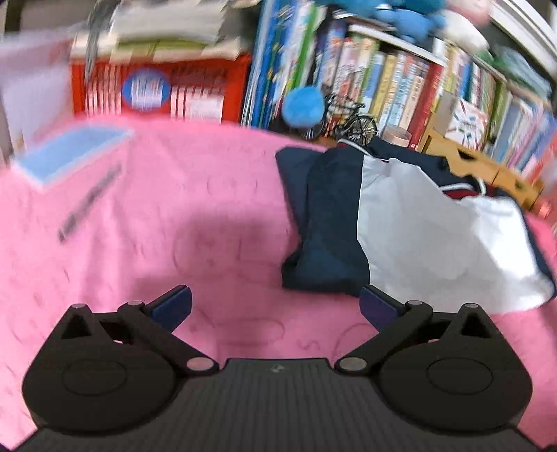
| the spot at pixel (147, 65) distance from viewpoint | 0.340 metres. |
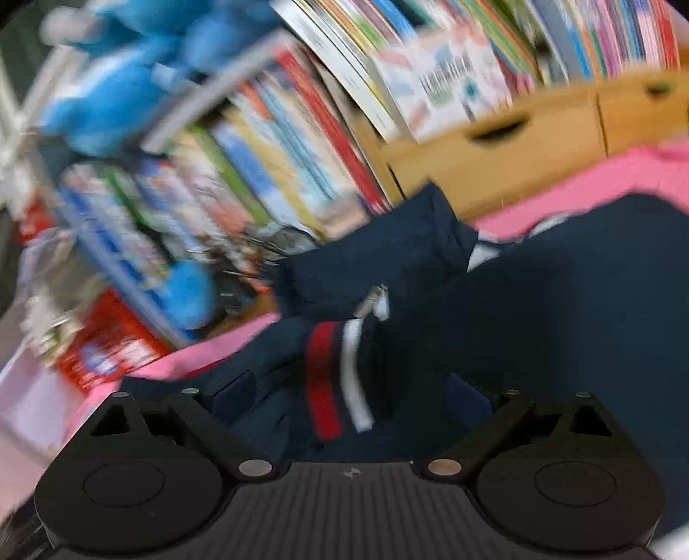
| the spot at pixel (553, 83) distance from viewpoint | 0.236 metres. |
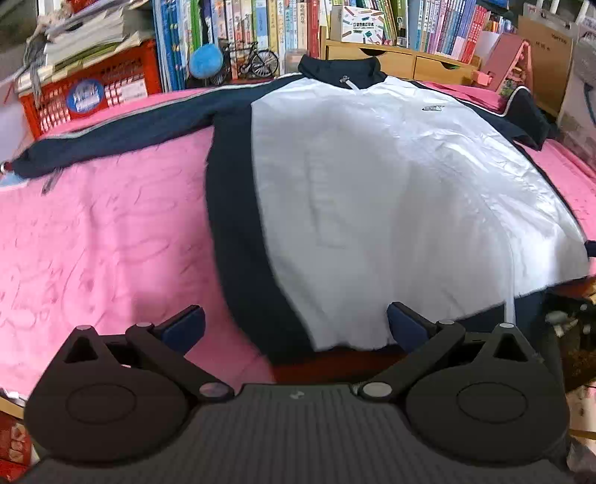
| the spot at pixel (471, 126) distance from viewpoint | 0.345 metres. |
